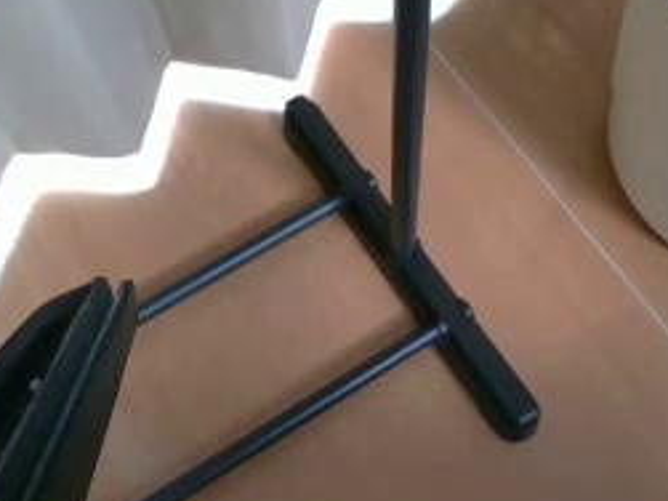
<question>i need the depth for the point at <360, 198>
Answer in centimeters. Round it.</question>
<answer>The depth is 85 centimeters.</answer>
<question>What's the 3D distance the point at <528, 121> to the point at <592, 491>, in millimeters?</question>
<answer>Straight line: 389 millimeters.</answer>
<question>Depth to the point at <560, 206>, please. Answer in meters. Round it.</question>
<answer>I'd say 0.87 meters.</answer>
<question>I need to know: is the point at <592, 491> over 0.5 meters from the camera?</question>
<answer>Yes</answer>
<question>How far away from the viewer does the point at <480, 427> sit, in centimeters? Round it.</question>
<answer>I'd estimate 77 centimeters.</answer>
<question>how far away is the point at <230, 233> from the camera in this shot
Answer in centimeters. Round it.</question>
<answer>Maybe 88 centimeters.</answer>
